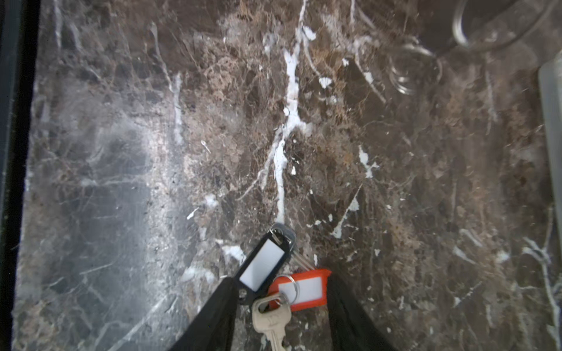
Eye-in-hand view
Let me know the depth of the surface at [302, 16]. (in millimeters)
158 millimeters.

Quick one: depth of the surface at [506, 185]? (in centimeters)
17.7 centimeters.

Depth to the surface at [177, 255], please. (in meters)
0.124 meters.

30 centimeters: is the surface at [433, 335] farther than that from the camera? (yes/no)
No.

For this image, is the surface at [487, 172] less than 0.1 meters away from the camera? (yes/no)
No.

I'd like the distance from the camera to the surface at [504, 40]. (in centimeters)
19.7 centimeters.

